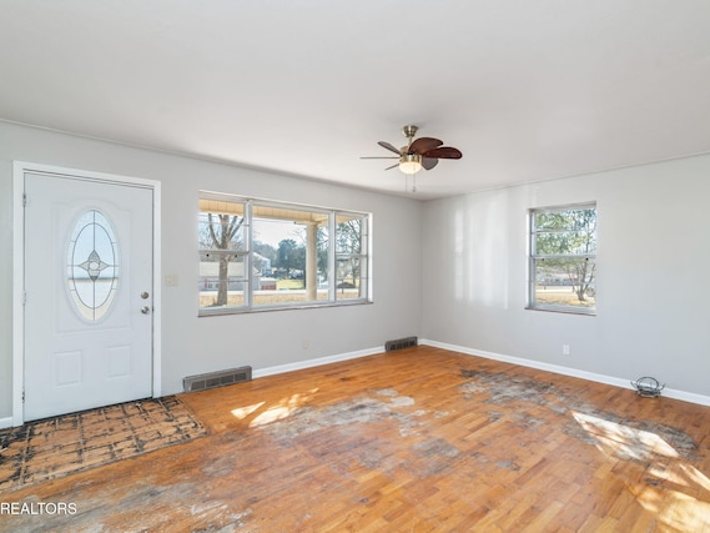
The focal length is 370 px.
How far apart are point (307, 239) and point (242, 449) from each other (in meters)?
3.05

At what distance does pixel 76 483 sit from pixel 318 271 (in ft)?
11.5

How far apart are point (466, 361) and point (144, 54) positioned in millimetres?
4936

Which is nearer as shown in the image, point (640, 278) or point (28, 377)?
point (28, 377)

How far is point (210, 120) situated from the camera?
3.02 meters

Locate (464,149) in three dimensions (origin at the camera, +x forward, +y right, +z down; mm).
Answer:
(3612, 1079, -1150)

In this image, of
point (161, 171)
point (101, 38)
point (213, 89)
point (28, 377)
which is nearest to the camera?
point (101, 38)

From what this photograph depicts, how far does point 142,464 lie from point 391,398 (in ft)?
7.25

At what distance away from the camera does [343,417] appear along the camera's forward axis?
3.35 metres

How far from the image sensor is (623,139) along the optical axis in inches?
129

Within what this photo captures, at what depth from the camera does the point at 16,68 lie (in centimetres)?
228

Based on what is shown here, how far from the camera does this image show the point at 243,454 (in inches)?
106

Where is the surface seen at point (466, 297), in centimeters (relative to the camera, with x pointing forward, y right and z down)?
(581, 176, 49)

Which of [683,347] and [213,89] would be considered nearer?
[213,89]

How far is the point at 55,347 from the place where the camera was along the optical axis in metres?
3.34

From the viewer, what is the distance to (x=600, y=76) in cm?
223

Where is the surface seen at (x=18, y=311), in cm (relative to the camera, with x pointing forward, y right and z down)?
(317, -281, 37)

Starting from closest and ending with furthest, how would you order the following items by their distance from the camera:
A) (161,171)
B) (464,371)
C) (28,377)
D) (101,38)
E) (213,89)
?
(101,38)
(213,89)
(28,377)
(161,171)
(464,371)

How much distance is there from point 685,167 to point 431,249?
340 cm

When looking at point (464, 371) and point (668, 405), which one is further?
point (464, 371)

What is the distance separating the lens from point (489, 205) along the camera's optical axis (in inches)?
216

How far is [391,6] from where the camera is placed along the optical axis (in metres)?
1.69

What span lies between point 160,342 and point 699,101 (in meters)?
4.98
